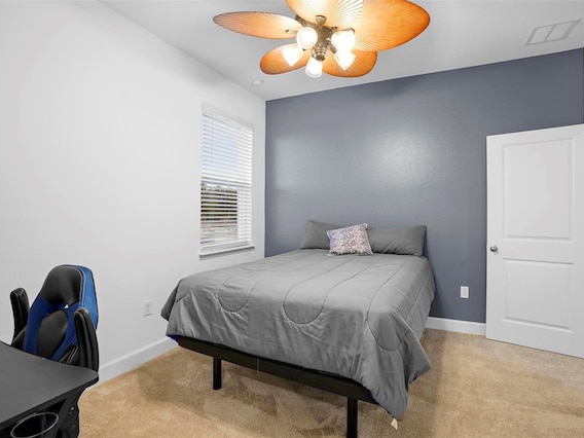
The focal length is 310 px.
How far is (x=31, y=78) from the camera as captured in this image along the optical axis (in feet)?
6.36

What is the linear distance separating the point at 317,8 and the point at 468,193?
7.87 feet

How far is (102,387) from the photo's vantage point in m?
2.20

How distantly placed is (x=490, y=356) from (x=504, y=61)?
9.14ft

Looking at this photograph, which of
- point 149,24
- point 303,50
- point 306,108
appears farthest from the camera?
point 306,108

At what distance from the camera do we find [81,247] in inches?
86.3

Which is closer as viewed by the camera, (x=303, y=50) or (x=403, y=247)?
(x=303, y=50)

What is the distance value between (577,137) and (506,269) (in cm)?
129

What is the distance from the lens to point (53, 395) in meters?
0.81

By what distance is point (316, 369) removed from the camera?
1.58 m

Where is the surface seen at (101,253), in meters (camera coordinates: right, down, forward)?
(-1.38, 0.25, 2.31)

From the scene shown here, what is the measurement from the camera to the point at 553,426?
5.47 feet

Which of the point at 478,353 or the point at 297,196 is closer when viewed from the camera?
the point at 478,353

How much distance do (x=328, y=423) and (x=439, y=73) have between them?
11.1 ft

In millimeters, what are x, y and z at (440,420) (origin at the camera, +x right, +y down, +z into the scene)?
(858, 1158, 1745)

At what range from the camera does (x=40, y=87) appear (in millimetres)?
1980

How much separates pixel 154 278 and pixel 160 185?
2.62 ft

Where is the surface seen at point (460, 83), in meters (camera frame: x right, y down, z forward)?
(1.76, -1.41, 3.15)

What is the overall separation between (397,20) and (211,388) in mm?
2574

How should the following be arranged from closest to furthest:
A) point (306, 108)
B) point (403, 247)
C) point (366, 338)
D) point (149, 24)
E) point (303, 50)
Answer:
point (366, 338)
point (303, 50)
point (149, 24)
point (403, 247)
point (306, 108)

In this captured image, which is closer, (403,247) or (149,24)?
(149,24)

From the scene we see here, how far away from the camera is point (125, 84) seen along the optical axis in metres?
2.45

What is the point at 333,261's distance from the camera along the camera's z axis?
8.96ft
